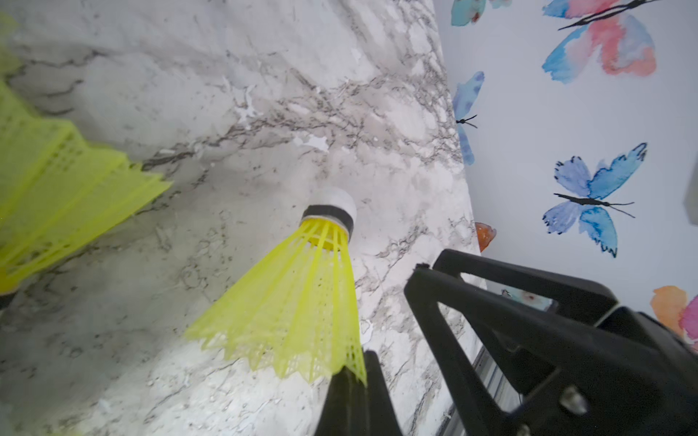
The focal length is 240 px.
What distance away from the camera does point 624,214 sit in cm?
33.8

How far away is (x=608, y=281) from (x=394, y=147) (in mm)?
382

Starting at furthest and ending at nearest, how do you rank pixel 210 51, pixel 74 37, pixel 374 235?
pixel 374 235 > pixel 210 51 > pixel 74 37

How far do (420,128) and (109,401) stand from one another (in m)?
0.34

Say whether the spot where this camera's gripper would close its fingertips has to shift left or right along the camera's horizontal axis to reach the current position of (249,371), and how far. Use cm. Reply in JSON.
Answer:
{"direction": "left", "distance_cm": 6.1}

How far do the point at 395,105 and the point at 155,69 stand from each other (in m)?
0.22

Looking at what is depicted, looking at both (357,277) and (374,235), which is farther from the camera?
(374,235)

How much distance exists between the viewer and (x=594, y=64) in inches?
12.72

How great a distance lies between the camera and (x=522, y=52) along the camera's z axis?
36.6 centimetres

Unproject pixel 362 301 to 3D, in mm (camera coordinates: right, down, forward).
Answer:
(9, 65, 215)

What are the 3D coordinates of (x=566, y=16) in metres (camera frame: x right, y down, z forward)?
(0.287, -0.259, 0.329)

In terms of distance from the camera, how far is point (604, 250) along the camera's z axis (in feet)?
1.18

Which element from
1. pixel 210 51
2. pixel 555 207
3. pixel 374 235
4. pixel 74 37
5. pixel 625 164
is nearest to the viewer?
pixel 74 37

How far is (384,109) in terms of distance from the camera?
263mm

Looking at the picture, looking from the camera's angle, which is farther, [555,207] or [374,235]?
[555,207]

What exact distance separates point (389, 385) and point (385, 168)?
0.649ft

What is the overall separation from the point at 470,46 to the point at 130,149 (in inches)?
18.94

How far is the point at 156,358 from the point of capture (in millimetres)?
116

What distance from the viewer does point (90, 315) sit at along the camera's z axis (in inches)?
4.05

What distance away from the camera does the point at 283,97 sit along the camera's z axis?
0.18 meters

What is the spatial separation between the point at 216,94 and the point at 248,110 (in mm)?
19

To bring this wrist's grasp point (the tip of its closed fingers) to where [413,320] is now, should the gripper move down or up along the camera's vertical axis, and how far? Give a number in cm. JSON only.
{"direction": "down", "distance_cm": 5.0}

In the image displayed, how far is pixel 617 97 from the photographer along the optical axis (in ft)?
1.04

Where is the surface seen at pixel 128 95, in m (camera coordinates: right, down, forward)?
(-0.107, -0.057, 0.117)

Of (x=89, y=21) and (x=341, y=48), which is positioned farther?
(x=341, y=48)

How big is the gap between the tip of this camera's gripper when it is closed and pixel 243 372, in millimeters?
86

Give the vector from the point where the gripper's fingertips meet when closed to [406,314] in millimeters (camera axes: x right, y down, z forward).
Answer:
(58, 41, 164)
